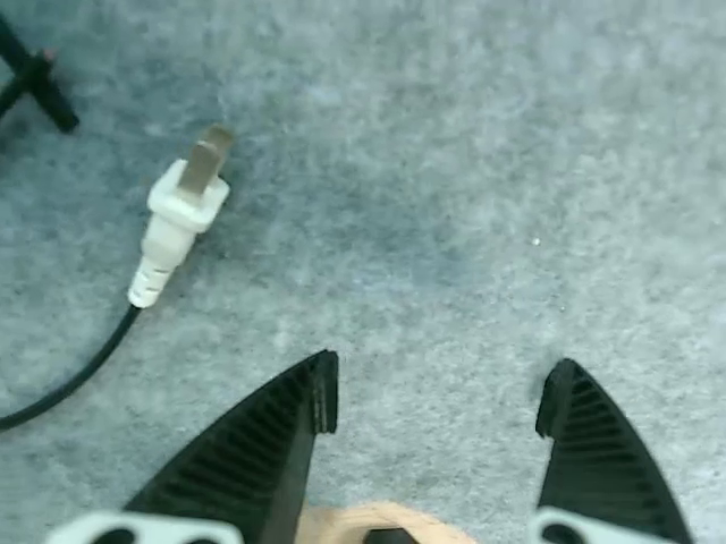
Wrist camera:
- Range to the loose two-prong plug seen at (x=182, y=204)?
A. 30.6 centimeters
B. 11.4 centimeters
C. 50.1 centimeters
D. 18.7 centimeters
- B
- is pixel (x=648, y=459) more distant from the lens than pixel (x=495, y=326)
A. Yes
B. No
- B
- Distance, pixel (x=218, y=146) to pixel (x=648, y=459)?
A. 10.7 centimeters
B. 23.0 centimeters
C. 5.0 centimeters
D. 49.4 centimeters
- A
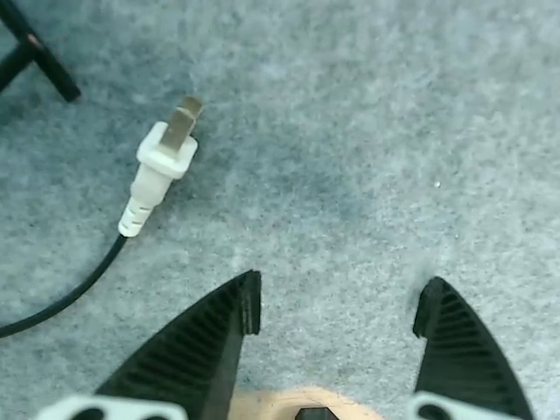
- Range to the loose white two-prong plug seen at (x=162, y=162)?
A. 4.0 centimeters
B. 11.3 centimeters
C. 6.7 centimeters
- B
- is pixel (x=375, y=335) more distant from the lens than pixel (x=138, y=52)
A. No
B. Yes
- B
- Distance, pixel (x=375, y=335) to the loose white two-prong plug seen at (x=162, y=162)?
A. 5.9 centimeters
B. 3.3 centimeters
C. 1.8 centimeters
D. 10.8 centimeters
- D
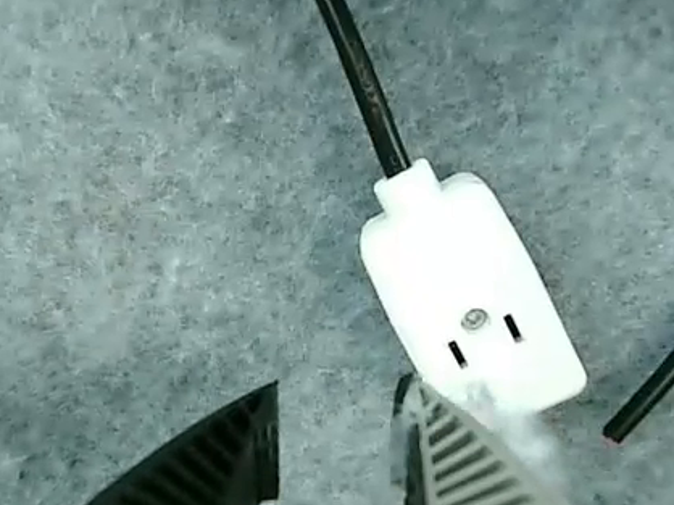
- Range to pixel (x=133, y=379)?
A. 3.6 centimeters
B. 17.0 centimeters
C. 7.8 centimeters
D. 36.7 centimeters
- B
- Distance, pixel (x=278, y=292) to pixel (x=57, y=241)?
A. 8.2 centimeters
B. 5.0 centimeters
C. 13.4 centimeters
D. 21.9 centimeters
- B
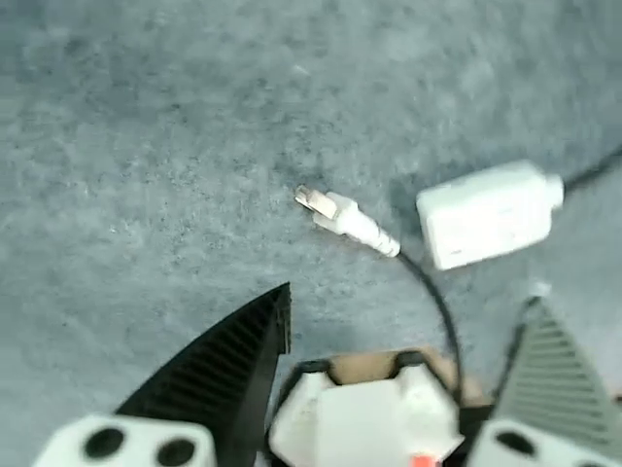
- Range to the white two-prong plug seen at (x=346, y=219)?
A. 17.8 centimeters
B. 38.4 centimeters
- A
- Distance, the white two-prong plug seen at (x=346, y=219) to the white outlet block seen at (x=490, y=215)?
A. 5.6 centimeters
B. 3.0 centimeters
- A
